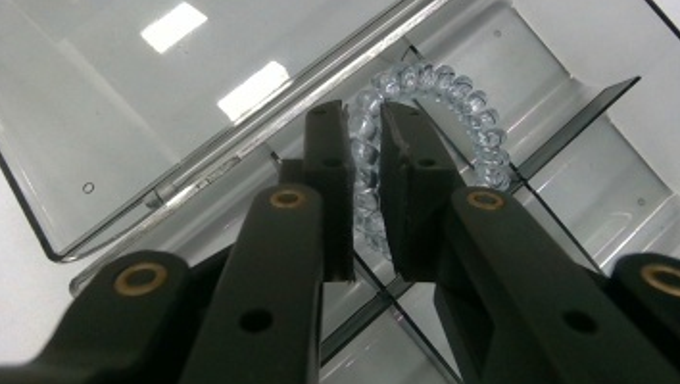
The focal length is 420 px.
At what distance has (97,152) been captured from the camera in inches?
5.73

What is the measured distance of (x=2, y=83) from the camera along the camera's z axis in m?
0.144

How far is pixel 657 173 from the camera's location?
6.80 inches

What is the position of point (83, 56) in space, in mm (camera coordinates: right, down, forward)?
(-94, -49, 148)

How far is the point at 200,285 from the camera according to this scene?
71 millimetres

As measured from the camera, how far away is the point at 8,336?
0.138 meters

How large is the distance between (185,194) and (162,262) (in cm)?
4.2

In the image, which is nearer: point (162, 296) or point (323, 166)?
point (162, 296)

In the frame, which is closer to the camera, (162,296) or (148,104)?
(162,296)

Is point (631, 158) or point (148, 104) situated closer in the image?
point (148, 104)

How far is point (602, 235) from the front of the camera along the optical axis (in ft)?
0.545

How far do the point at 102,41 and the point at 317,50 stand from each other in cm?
7.9

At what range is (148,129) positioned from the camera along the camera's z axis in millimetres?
148

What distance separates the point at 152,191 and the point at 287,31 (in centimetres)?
8.5

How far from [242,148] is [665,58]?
14.0 cm

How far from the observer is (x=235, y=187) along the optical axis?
14.7 centimetres

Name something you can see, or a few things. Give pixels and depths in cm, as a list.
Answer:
- compartment box (602, 141): 17.1 cm

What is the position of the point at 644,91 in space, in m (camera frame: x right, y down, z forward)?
(0.113, -0.038, 0.155)
